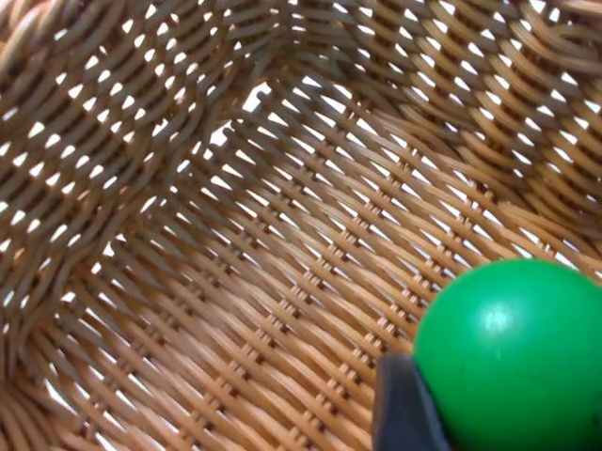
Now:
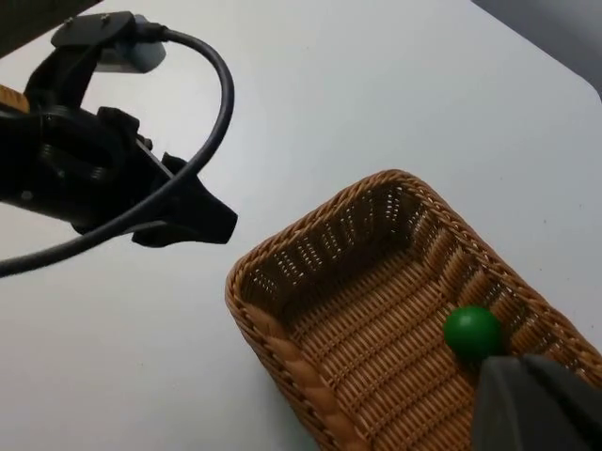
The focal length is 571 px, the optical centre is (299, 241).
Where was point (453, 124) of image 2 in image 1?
out of view
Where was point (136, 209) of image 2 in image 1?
moved
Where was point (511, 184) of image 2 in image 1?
out of view
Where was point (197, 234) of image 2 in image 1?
moved
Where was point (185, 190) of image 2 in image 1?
moved
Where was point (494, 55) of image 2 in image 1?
out of view
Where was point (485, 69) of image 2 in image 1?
out of view
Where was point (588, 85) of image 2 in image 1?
out of view
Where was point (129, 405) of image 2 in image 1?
out of view
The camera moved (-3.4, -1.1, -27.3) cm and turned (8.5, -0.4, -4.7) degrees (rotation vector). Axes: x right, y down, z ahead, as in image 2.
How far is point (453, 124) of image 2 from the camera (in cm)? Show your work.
Match in image 1: out of view, so can't triangulate
Depth by eye: about 59.4 cm
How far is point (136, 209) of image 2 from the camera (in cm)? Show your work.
Match in image 1: it moved, so can't triangulate
Depth by eye: about 27.1 cm
